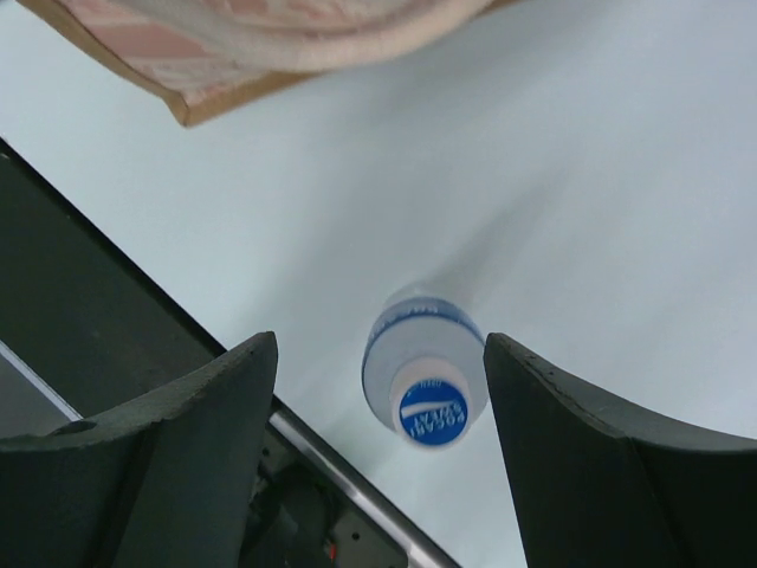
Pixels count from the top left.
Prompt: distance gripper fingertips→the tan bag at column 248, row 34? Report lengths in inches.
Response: Approx. 6.2 inches

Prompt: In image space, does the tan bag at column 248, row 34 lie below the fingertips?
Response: No

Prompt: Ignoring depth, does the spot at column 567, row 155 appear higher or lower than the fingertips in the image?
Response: Higher

